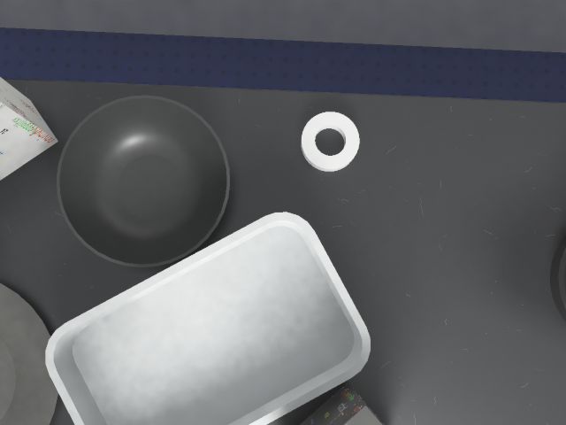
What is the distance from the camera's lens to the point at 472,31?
166.8 centimetres

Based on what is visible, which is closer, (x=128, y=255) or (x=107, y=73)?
(x=128, y=255)

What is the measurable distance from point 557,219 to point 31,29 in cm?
123.2

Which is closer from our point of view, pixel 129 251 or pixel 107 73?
pixel 129 251

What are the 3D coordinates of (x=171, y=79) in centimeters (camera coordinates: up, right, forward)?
(27.0, -22.7, 176.9)

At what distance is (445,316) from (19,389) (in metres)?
0.442

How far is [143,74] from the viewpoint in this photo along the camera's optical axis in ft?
5.804

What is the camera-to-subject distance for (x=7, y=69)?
176.5cm

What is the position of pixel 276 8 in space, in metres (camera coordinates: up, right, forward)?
(0.369, -0.012, 1.578)

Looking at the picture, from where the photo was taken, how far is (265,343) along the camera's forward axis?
0.896 meters

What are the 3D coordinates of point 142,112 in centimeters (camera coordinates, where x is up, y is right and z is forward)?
(10.1, -14.2, 88.4)

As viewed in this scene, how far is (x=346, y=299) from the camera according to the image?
82.2 centimetres

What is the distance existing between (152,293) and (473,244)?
337 mm

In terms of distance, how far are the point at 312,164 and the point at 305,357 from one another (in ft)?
0.652

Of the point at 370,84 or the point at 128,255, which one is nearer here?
the point at 128,255

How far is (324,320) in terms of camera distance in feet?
2.950

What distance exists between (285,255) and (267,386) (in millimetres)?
135

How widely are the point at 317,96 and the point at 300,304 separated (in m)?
0.218

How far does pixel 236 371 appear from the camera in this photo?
89.3cm

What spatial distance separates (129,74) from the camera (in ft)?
5.802

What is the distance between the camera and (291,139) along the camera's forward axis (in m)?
0.917
